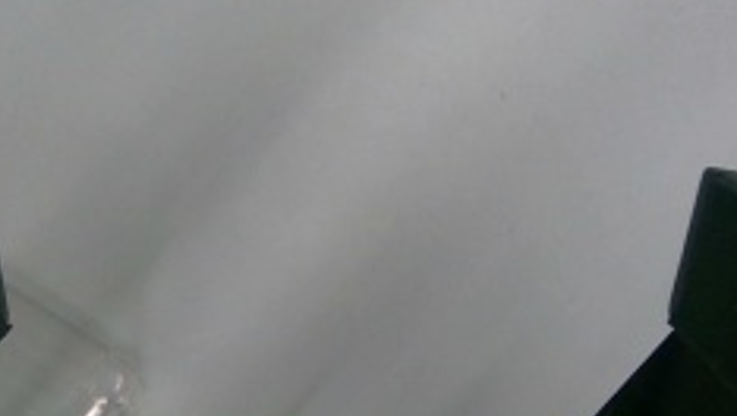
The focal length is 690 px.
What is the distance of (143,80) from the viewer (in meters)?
0.161

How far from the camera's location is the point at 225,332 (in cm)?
18.3

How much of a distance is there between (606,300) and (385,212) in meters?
0.080

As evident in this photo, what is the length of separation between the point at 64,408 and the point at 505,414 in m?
0.132

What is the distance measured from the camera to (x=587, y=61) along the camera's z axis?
0.195 meters

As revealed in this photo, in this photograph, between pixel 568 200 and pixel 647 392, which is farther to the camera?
pixel 647 392

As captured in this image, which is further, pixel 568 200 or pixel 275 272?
pixel 568 200

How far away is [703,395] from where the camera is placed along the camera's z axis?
0.284 m

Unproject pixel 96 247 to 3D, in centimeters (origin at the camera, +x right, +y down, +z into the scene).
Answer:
(-6.9, 1.0, 16.7)

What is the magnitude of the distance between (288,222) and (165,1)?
6.3 cm

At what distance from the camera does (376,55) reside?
0.177 meters

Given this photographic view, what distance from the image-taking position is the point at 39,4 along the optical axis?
0.150 metres

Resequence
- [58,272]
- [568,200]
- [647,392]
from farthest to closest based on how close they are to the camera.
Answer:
1. [647,392]
2. [568,200]
3. [58,272]

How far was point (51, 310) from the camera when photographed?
0.549 feet

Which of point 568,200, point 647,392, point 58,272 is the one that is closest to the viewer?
point 58,272

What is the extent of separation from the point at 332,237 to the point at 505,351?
0.222ft

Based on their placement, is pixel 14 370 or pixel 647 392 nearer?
pixel 14 370

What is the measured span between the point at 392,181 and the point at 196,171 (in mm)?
52

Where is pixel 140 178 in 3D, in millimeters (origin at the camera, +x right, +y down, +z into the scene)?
(-57, -7, 166)

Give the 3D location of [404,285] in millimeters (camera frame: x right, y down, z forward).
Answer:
(10, 22, 196)

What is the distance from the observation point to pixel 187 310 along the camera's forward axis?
0.178 m

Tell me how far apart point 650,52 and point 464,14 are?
5.8cm

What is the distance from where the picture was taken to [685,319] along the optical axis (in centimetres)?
9.4
